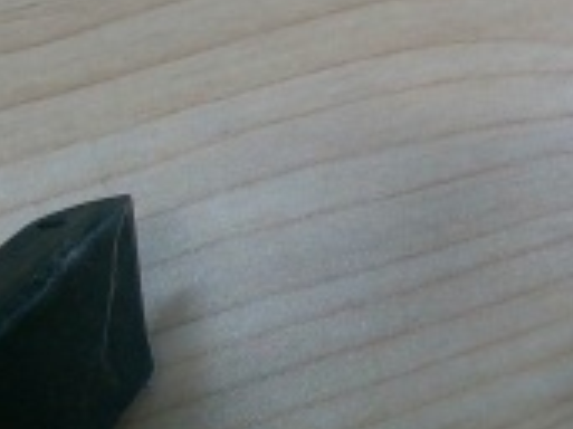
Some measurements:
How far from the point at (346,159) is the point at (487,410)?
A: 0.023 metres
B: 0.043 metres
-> B
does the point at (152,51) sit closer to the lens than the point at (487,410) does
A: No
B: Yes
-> A
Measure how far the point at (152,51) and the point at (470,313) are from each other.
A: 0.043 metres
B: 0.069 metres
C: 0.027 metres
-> B
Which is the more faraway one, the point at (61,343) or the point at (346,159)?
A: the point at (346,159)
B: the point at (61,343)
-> A
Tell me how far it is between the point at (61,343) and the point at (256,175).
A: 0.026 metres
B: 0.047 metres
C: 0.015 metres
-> B
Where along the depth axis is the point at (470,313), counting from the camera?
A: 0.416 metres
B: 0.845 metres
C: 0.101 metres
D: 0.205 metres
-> C
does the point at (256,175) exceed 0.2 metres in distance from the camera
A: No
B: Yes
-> A
